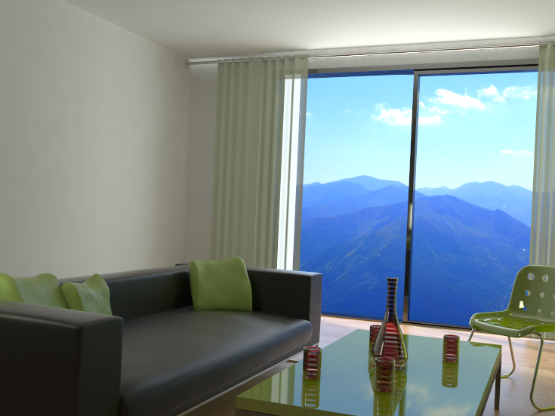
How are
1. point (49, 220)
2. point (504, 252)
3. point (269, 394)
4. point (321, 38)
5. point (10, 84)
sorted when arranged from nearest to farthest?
1. point (269, 394)
2. point (10, 84)
3. point (49, 220)
4. point (321, 38)
5. point (504, 252)

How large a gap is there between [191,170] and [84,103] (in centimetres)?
187

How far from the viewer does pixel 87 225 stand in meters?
5.72

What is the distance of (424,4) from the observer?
5.11 m

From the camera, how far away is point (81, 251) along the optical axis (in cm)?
566

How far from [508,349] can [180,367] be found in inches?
137

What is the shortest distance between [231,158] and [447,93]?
665 cm

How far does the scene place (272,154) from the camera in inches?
267

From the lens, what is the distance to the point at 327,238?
1262 cm

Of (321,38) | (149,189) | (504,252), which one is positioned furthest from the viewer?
(504,252)

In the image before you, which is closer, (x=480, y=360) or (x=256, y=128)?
(x=480, y=360)

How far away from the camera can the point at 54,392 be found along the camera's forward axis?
218 centimetres

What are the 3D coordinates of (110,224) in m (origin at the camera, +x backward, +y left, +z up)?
(-6.03, 1.51, -0.15)

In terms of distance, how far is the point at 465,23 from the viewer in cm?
556

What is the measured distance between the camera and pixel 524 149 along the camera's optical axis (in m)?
11.9

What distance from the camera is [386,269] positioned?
495 inches

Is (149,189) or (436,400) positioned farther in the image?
(149,189)

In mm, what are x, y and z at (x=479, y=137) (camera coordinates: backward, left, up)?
(-12163, -3638, 1262)

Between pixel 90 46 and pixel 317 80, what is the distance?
290 inches

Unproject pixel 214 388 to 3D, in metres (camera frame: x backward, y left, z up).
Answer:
(-3.00, 0.28, -0.81)

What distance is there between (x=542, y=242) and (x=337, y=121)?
23.5 feet

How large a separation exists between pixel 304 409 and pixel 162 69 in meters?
5.08
